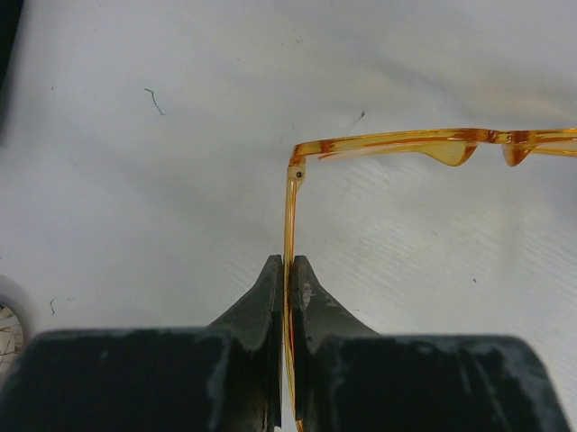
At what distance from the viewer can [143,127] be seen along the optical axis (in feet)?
0.610

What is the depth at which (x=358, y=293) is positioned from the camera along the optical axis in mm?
191

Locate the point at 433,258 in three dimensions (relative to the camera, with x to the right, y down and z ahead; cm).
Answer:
(7.4, 2.3, 18.7)

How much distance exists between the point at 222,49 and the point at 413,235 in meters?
0.138

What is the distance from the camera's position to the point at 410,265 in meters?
0.188

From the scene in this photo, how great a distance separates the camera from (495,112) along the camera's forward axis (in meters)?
0.175

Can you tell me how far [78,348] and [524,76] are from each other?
210 mm

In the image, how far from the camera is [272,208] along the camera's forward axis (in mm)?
188

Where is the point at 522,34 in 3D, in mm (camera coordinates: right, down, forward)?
(112, -89, 170)

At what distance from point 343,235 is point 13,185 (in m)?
0.185

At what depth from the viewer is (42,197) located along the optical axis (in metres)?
0.194

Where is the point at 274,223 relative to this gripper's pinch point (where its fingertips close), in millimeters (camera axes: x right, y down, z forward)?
(-8, -15, 40)

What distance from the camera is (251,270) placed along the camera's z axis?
19.3cm

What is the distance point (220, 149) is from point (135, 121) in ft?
0.157

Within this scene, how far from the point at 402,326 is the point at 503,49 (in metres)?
0.151

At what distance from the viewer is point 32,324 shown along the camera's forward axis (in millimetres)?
204

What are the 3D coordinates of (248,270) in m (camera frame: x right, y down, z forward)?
(-0.025, 0.030, 0.193)

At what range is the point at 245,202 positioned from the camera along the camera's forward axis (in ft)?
0.617

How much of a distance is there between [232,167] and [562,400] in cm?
22.2

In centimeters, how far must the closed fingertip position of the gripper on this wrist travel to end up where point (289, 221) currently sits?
4.2

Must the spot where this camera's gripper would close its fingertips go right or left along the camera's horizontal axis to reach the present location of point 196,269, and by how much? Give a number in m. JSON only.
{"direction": "left", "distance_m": 0.051}

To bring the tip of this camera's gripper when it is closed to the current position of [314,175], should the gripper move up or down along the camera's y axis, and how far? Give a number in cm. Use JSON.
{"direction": "up", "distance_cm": 4.0}
